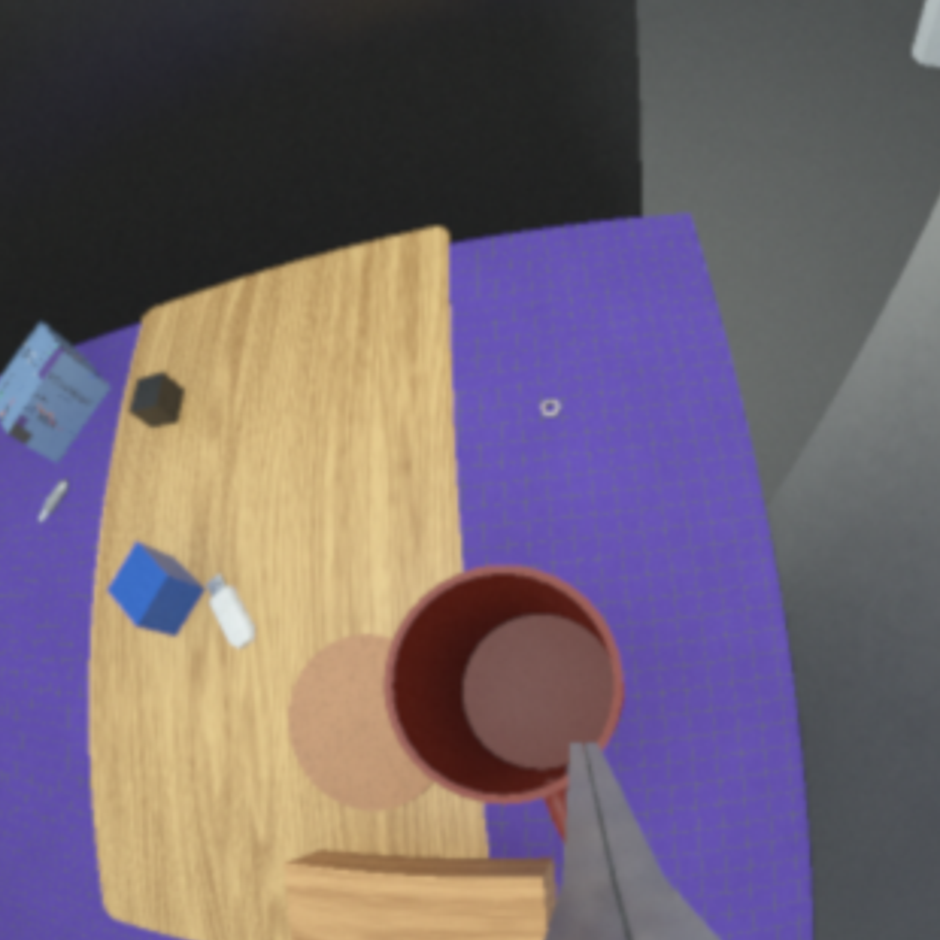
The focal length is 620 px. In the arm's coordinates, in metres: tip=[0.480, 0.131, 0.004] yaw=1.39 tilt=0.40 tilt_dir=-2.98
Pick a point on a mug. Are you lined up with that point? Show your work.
Mug: at (501, 683)
Where the gripper would land: (595, 752)
Offset right in the picture ≈ -0.051 m
Offset up in the picture ≈ 0.027 m
Picture right, in the arm's axes = (cos(yaw), sin(yaw)) = (cos(1.39), sin(1.39)) = (0.180, 0.984)
Picture up, in the arm's axes = (-sin(yaw), cos(yaw)) = (-0.984, 0.180)
Move = offset right · picture right + offset up · picture up = -0.051 · (0.180, 0.984) + 0.027 · (-0.984, 0.180) = (-0.036, -0.045) m
Target = tip + move = (0.480, 0.131) + (-0.036, -0.045) = (0.444, 0.086) m
Length of the move = √((-0.036)² + (-0.045)²) = 0.058 m
Lined up (within 0.02 m)? 0.058 ≥ 0.02, so no
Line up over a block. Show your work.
Block: at (423, 908)
Where the gripper would land: (595, 752)
Offset right in the picture ≈ -0.079 m
Offset up in the picture ≈ -0.079 m
Picture right, in the arm's axes = (cos(yaw), sin(yaw)) = (cos(1.39), sin(1.39)) = (0.180, 0.984)
Picture up, in the arm's axes = (-sin(yaw), cos(yaw)) = (-0.984, 0.180)
Move = offset right · picture right + offset up · picture up = -0.079 · (0.180, 0.984) + (-0.079) · (-0.984, 0.180) = (0.064, -0.092) m
Target = tip + move = (0.480, 0.131) + (0.064, -0.092) = (0.544, 0.039) m
Length of the move = √(0.064² + (-0.092)²) = 0.112 m
Lined up already (within 0.02 m)? 0.112 ≥ 0.02, so no
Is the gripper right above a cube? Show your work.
Cube: at (156, 589)
Where the gripper would land: (595, 752)
Offset right in the picture ≈ -0.246 m
Offset up in the picture ≈ 0.065 m
Picture right, in the arm's axes = (cos(yaw), sin(yaw)) = (cos(1.39), sin(1.39)) = (0.180, 0.984)
Picture up, in the arm's axes = (-sin(yaw), cos(yaw)) = (-0.984, 0.180)
Move = offset right · picture right + offset up · picture up = -0.246 · (0.180, 0.984) + 0.065 · (-0.984, 0.180) = (-0.108, -0.230) m
Target = tip + move = (0.480, 0.131) + (-0.108, -0.230) = (0.372, -0.099) m
Length of the move = √((-0.108)² + (-0.230)²) = 0.254 m
Lined up (within 0.02 m)? 0.254 ≥ 0.02, so no
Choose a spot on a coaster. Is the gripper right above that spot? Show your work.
Coaster: at (350, 726)
Where the gripper would land: (595, 752)
Offset right in the picture ≈ -0.130 m
Offset up in the picture ≈ 0.002 m
Picture right, in the arm's axes = (cos(yaw), sin(yaw)) = (cos(1.39), sin(1.39)) = (0.180, 0.984)
Picture up, in the arm's axes = (-sin(yaw), cos(yaw)) = (-0.984, 0.180)
Move = offset right · picture right + offset up · picture up = -0.130 · (0.180, 0.984) + 0.002 · (-0.984, 0.180) = (-0.025, -0.128) m
Target = tip + move = (0.480, 0.131) + (-0.025, -0.128) = (0.455, 0.003) m
Length of the move = √((-0.025)² + (-0.128)²) = 0.130 m
Lined up (within 0.02 m)? 0.130 ≥ 0.02, so no
